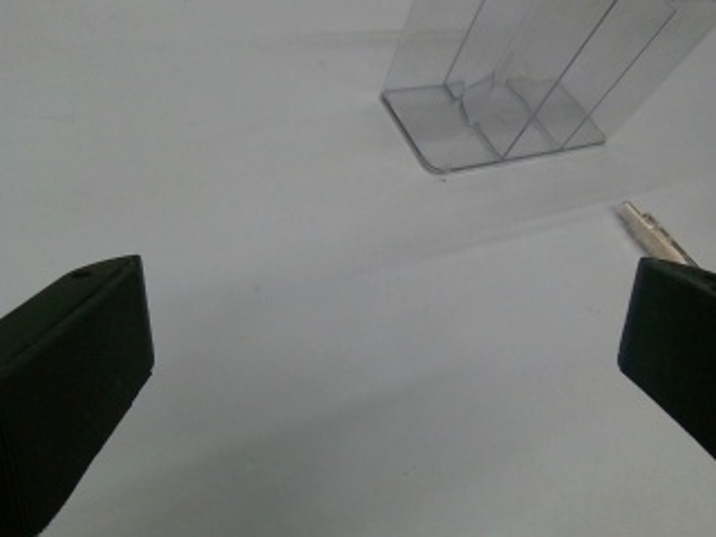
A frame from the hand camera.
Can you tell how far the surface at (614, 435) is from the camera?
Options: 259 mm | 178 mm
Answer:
178 mm
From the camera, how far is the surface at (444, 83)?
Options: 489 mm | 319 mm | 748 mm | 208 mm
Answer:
208 mm
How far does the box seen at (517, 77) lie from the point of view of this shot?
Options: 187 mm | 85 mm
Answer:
187 mm
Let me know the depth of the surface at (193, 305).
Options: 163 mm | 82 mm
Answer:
163 mm
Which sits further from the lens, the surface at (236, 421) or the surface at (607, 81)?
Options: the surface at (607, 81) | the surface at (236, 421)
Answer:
the surface at (607, 81)
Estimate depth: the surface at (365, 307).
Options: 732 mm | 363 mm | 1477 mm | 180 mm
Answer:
180 mm
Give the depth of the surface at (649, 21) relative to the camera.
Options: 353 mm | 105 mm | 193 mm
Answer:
193 mm
